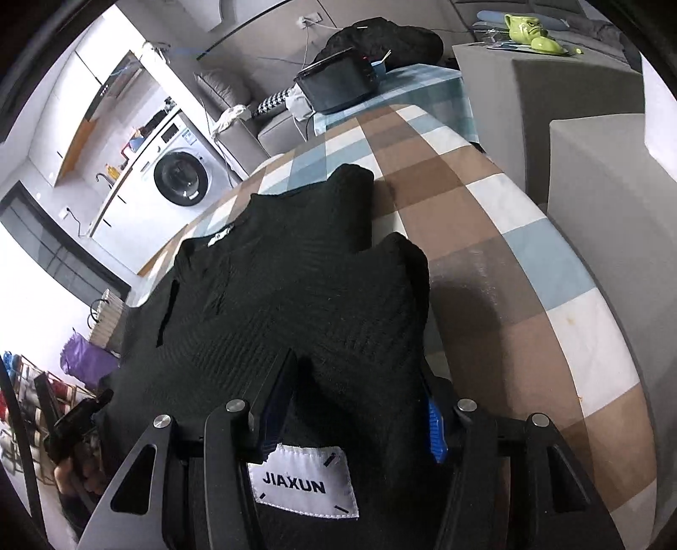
Prompt: What's the distance between the black appliance located at [338, 85] and the white JIAXUN label located at [303, 482] (centimeters)? Format: JSON
Response: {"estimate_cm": 117.4}

Prompt: What's the distance between pixel [403, 451] and pixel [399, 353] (centimeters)? Format: JSON
Response: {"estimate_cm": 4.3}

Prompt: What's the distance between pixel [313, 458] and pixel [479, 313] (centimeters)? Format: JSON
Response: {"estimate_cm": 12.3}

Prompt: What's the distance between pixel [251, 160] and pixel [163, 124] (centimeters)? Format: JSON
Response: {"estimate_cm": 93.2}

Prompt: Of the two, the black appliance located at [338, 85] and the white JIAXUN label located at [303, 482], which is closest to the camera? Format: JSON
Response: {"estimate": "white JIAXUN label"}

